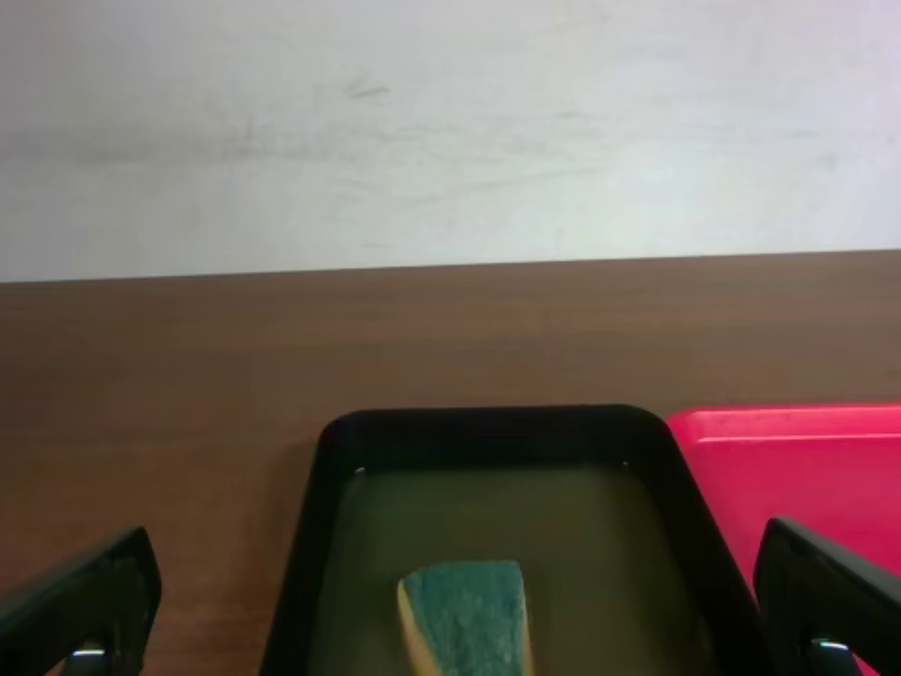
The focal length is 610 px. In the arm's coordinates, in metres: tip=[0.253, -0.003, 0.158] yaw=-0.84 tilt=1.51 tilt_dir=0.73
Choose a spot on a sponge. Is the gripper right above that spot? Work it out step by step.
Sponge: at (462, 598)
Where the gripper would land: below the image
Gap right in the image ≈ 0.001 m
Gap up in the image ≈ 0.098 m
Image right, in the arm's axes = (cos(yaw), sin(yaw)) = (cos(-0.84), sin(-0.84)) = (0.667, -0.745)
Image up, in the arm's axes = (-sin(yaw), cos(yaw)) = (0.745, 0.667)
Move = gap right · image right + gap up · image up = 0.001 · (0.667, -0.745) + 0.098 · (0.745, 0.667) = (0.074, 0.065) m
Target = tip + move = (0.253, -0.003) + (0.074, 0.065) = (0.327, 0.062) m
Length of the move = √(0.074² + 0.065²) = 0.098 m
Lined up (within 0.02 m)? 0.098 ≥ 0.02, so no
